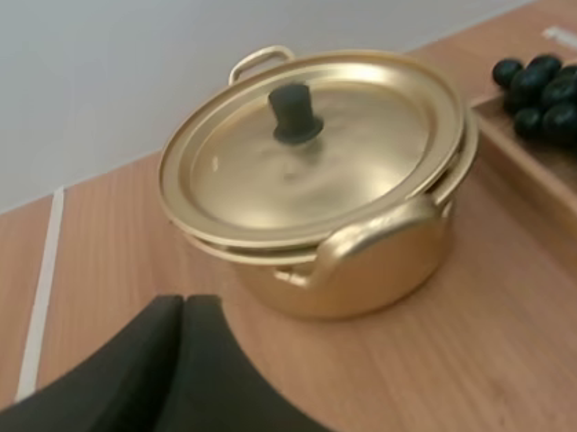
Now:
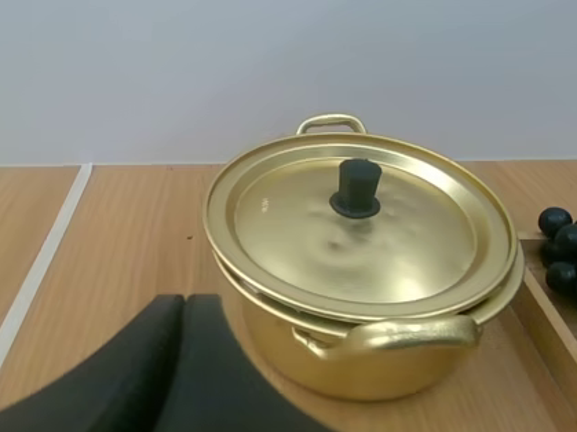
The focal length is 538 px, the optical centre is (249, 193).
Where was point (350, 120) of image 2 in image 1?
[275, 51]
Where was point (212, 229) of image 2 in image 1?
[171, 205]
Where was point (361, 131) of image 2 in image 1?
[289, 58]
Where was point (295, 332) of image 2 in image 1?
[277, 271]
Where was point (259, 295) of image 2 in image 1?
[229, 249]
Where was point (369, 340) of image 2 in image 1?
[335, 251]
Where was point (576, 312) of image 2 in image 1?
[554, 153]
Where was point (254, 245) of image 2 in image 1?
[217, 205]
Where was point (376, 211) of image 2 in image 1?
[320, 128]
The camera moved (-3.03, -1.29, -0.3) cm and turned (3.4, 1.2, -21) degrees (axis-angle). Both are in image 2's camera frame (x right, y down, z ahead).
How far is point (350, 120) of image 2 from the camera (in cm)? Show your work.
In image 1: (275, 51)
Lens distortion: small
Without the rotation = (275, 51) rotated by (-3.4, -1.2, 21) degrees = (306, 101)
Shift in x = 306 - 350 = -44 px
Pixels from centre = 306 - 249 = 57 px
Depth = (focal length * move right - pixels from centre * move ahead) / shift = (538 * (-3.03) - 57 * (-0.3)) / (-44) = (-1630.14 - (-17.1)) / (-44) = -1613.04 / (-44) = 36.7 cm
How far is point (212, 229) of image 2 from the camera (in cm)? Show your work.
In image 1: (171, 205)
Lens distortion: small
Without the rotation = (171, 205) rotated by (-3.4, -1.2, 21) degrees = (155, 205)
Shift in x = 155 - 212 = -57 px
Pixels from centre = 155 - 249 = -94 px
Depth = (focal length * move right - pixels from centre * move ahead) / shift = (538 * (-3.03) - (-94) * (-0.3)) / (-57) = (-1630.14 - 28.2) / (-57) = -1658.34 / (-57) = 29.1 cm
